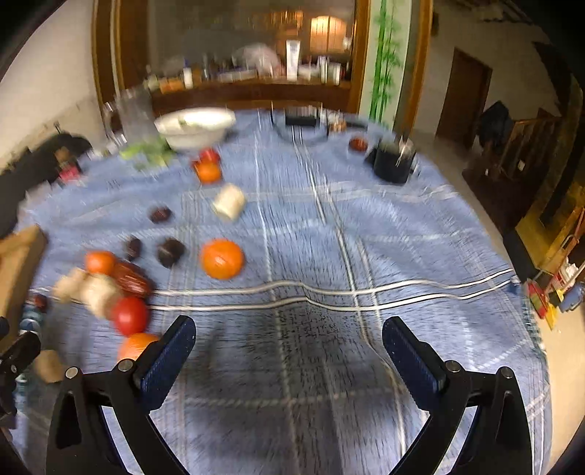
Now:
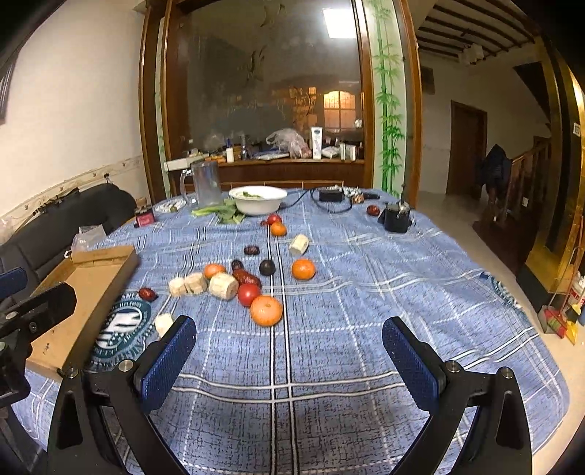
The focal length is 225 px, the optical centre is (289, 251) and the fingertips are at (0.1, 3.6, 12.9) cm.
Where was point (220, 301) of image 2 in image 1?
[99, 322]
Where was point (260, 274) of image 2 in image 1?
[158, 265]
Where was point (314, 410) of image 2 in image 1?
out of view
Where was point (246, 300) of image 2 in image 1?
[122, 327]
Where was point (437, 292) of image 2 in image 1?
[455, 326]
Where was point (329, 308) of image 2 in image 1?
[256, 354]
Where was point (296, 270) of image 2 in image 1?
[208, 264]
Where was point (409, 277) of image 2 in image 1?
[413, 287]
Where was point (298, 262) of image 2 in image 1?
[211, 249]
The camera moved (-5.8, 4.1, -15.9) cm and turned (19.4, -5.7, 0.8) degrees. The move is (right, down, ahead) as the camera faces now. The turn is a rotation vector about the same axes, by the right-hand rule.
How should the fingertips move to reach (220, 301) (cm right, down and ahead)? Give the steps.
Match in image 1: (99, 322)
Lens distortion: too large to triangulate
Depth by eye ≈ 28.9 cm
Right of the camera ≈ -9.2 cm
Down from the camera ≈ 6.8 cm
Offset = (right, down, depth) - fingertips = (-9.2, 6.8, 28.9) - (0.1, 3.6, 12.9) = (-9.3, 3.2, 16.0) cm
Would closing now pinch that exact spot? no
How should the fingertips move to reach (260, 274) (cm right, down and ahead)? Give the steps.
Match in image 1: (158, 265)
Lens distortion: too large to triangulate
Depth by eye ≈ 34.4 cm
Right of the camera = (x - centre x) × depth / focal length = (260 - 289) × 34.4 / 225 = -4.4 cm
Down from the camera = (y - centre y) × depth / focal length = (274 - 251) × 34.4 / 225 = 3.5 cm
Offset = (right, down, depth) - fingertips = (-4.4, 3.5, 34.4) - (0.1, 3.6, 12.9) = (-4.5, -0.1, 21.5) cm
Would closing now pinch that exact spot? no
